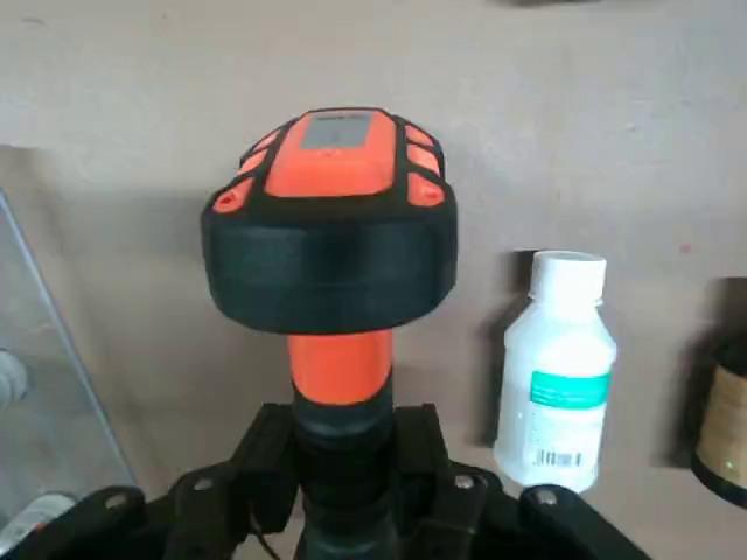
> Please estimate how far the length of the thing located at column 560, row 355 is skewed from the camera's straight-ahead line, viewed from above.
approximately 2°
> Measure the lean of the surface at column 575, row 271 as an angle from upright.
approximately 86°
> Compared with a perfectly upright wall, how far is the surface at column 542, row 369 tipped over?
approximately 62°
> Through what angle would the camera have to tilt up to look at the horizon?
approximately 77°
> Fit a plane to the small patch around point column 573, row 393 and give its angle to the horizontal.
approximately 5°
